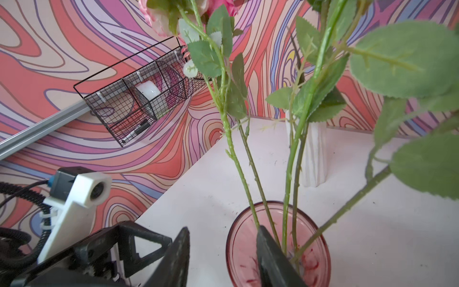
With only the camera's flash as light, would the knobbly green flower stem at column 321, row 52 receive less flash light than the white vase at column 313, row 173?
no
If the camera pans right, does the knobbly green flower stem at column 321, row 52 leave the frame earlier or later than whatever is at the centre right now?
later
If someone wants to set a spoon beside the knobbly green flower stem at column 321, row 52 on the same side as the gripper, which side, left or right, in the camera's view should they use?
left
